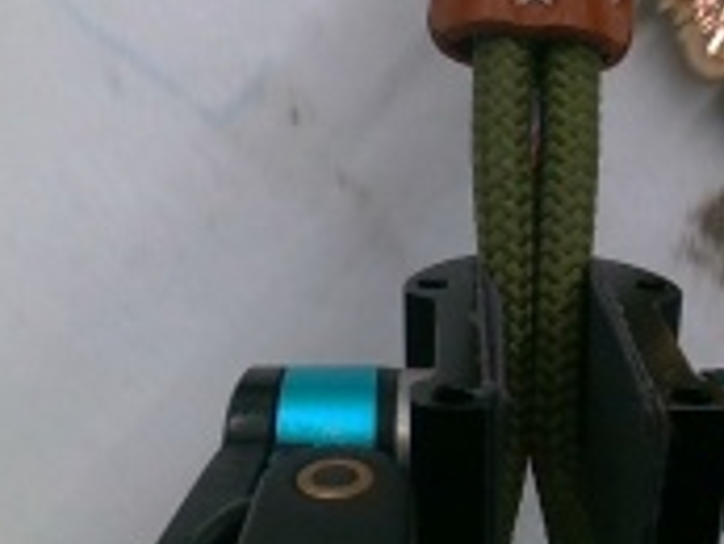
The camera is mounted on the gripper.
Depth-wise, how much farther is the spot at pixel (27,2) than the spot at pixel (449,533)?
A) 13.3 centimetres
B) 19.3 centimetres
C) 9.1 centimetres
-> C
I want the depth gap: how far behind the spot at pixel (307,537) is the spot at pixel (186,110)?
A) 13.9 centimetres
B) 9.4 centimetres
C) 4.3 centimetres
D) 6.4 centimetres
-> B
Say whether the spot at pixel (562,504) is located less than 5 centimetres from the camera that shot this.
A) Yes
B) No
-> B
